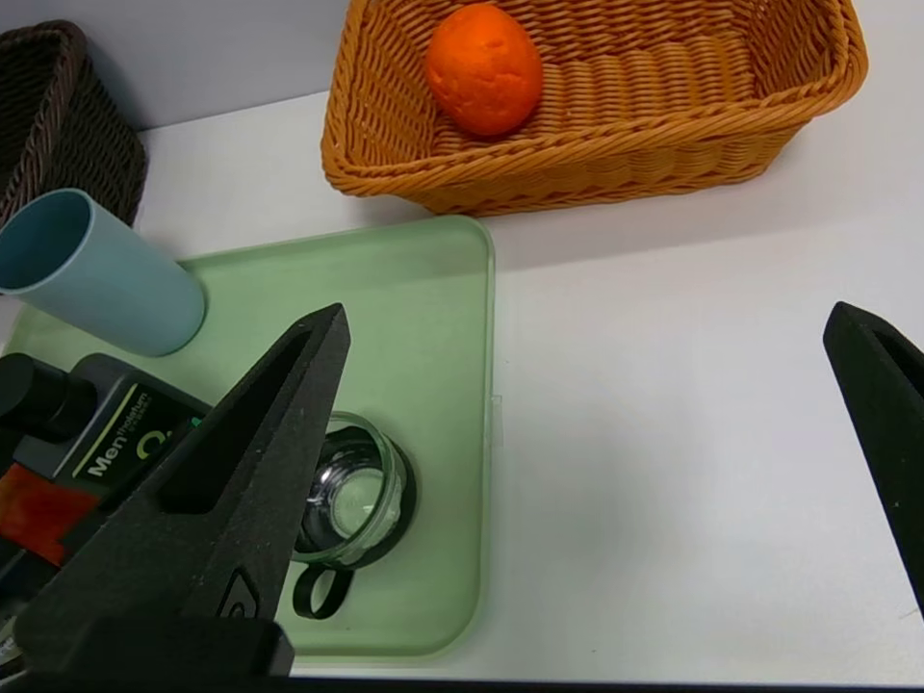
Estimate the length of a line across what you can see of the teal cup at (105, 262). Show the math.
Physical size ≈ 6.8 cm
Opposite edges: (76, 327), (124, 223)
Size in pixels = √((124 - 76)² + (327 - 223)²) = 115 px
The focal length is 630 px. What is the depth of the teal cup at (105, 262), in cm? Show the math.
Depth = focal length × physical size / size in pixels = 630 × 6.8 / 115 = 37.3 cm
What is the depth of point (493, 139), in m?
0.432
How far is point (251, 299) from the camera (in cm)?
44.2
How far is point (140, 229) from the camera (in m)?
0.508
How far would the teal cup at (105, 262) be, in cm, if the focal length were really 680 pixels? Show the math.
Depth = focal length × physical size / size in pixels = 680 × 6.8 / 115 = 40.2 cm
